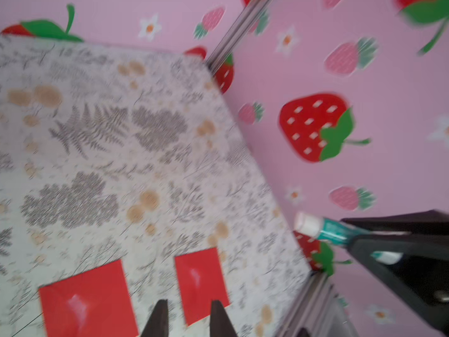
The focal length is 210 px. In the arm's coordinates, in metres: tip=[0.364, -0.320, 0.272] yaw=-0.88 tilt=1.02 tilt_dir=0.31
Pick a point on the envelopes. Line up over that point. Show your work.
Envelopes: pixel (88, 312)
Where the gripper would land: (102, 298)
Offset right in the image ≈ -0.014 m
Offset up in the image ≈ -0.013 m
Image right, in the arm's axes = (cos(yaw), sin(yaw)) = (cos(-0.88), sin(-0.88)) = (0.637, -0.771)
Image up, in the arm's axes = (-sin(yaw), cos(yaw)) = (0.771, 0.637)
Move = offset right × image right + offset up × image up = -0.014 × (0.637, -0.771) + (-0.013) × (0.771, 0.637) = (-0.019, 0.003) m
Goal = tip + move = (0.364, -0.320) + (-0.019, 0.003) = (0.345, -0.317) m
Distance to move = √((-0.019)² + 0.003²) = 0.019 m
Lined up before moving (within 0.02 m)? 0.019 < 0.02, so yes
